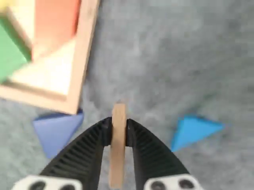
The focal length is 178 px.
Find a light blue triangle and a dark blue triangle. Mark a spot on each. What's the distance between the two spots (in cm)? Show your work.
Light blue triangle: pixel (194, 128), depth: about 15.0 cm
Dark blue triangle: pixel (55, 128), depth: about 15.7 cm
Difference in the image plane: about 11.8 cm
Depth difference = 15.7 - 15.0 = 0.7 cm
Straight-line distance = sqrt(difference in the image plane^2 + depth difference^2) = sqrt(11.8^2 + 0.7^2) = 11.8 cm
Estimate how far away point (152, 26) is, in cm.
12.6
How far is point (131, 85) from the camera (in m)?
0.145
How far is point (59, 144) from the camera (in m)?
0.163
